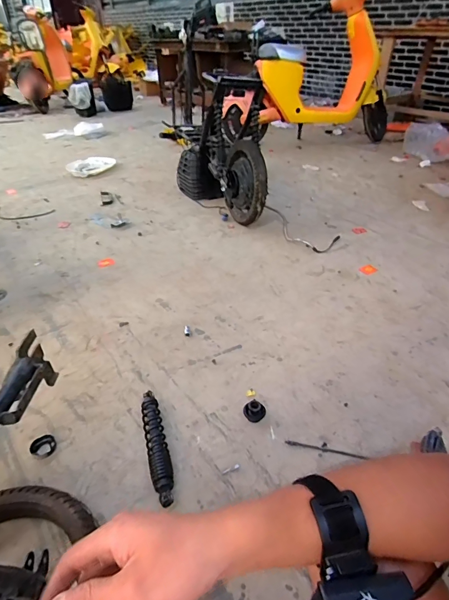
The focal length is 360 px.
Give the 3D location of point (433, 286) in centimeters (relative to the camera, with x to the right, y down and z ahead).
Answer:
(82.7, -5.4, 143.1)

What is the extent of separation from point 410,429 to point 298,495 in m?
0.757

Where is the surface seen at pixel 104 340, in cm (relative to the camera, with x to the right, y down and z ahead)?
(-37.6, 12.8, 113.5)

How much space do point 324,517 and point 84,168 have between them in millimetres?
2653

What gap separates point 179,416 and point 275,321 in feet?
1.600

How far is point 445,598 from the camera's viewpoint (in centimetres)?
29.9

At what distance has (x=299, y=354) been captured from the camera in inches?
42.87

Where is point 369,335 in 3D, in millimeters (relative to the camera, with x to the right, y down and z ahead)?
(474, 115, 1177)

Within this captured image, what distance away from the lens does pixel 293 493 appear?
0.279 meters

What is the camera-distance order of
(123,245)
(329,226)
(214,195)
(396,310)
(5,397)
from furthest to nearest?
(214,195) > (329,226) > (123,245) > (396,310) > (5,397)

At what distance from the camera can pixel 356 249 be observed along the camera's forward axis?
1674mm

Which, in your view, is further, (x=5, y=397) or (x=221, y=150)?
(x=221, y=150)

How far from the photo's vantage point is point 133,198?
2104 millimetres

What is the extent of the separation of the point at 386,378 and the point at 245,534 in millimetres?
894

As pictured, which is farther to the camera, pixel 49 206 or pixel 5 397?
pixel 49 206

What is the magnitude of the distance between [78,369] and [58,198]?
138.5 cm

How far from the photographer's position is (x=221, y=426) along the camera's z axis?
88.9 cm

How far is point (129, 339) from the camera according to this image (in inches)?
44.91

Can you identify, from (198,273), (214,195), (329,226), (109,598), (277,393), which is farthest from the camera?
(214,195)

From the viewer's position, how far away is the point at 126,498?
2.446ft

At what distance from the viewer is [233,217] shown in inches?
71.91

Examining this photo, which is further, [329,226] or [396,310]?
[329,226]

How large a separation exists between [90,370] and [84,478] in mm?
325
